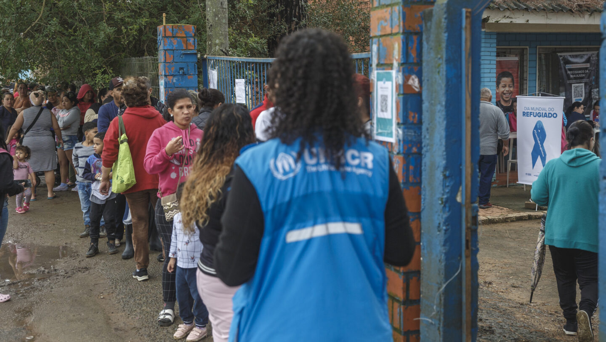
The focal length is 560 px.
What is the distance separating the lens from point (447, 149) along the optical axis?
3.15 meters

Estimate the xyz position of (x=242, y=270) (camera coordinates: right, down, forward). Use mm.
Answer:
(-206, 339, 1897)

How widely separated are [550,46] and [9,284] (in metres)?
10.7

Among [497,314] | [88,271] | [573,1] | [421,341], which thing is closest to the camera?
[421,341]

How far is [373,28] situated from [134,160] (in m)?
3.08

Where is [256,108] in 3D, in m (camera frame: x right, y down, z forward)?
(-0.45, -0.59, 5.30)

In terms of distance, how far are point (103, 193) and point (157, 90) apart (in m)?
3.28

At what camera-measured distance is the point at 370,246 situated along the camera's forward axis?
6.44 feet

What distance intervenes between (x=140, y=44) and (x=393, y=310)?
957 centimetres

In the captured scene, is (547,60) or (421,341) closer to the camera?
(421,341)

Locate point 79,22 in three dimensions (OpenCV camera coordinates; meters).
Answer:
(-4.31, -2.86, 10.71)

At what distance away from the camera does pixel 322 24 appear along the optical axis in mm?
12805

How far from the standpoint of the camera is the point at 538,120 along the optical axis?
866 centimetres

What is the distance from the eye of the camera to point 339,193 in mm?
1858

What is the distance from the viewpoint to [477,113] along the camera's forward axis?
324cm

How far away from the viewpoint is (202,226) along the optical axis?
3010 millimetres

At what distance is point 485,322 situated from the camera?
4.69 metres

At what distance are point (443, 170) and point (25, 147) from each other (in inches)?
328

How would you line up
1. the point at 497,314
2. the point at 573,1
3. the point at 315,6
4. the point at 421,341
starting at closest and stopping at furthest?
the point at 421,341
the point at 497,314
the point at 573,1
the point at 315,6

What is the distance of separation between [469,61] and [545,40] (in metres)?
9.51

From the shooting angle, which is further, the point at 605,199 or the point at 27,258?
the point at 27,258

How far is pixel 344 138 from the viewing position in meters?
1.89
